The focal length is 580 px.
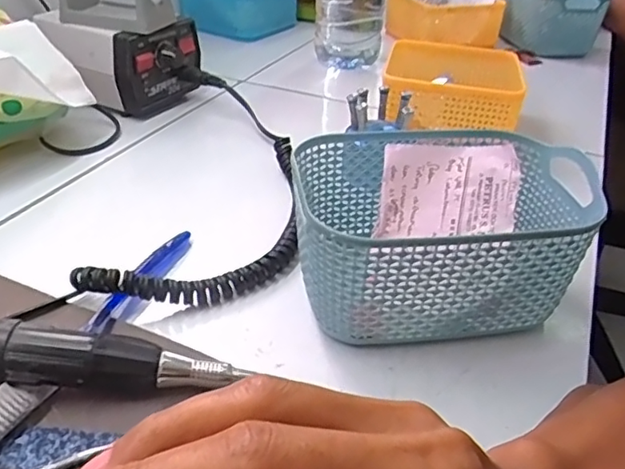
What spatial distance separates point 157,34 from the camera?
1.806ft

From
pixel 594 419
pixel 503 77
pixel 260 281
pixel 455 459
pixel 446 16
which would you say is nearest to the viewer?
pixel 455 459

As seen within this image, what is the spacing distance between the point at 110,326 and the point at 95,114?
0.949ft

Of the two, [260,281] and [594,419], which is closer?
[594,419]

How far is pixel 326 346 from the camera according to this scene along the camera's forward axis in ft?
1.088

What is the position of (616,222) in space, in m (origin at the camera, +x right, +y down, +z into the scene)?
(0.583, -0.022, 1.091)

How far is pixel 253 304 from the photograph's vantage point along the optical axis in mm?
363

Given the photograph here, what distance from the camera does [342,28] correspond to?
690 millimetres

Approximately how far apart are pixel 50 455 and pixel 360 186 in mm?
238

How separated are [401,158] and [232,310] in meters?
0.140

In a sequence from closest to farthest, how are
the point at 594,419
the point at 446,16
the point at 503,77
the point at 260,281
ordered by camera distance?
the point at 594,419
the point at 260,281
the point at 503,77
the point at 446,16

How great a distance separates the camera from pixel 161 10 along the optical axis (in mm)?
541

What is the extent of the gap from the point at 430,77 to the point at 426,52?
0.037 metres

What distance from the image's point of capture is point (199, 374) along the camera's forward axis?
0.291 meters

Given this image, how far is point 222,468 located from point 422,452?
0.159 feet

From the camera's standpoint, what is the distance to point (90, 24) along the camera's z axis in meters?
0.542

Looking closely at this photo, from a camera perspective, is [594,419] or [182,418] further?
[594,419]

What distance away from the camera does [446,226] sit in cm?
33.4

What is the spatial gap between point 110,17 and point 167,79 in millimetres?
77

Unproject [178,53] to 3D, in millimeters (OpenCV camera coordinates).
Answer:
(-131, -178, 569)

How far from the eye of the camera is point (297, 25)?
2.908ft

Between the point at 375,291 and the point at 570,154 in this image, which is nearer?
the point at 375,291

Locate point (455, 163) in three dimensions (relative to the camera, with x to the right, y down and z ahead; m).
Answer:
(0.085, -0.042, 0.338)
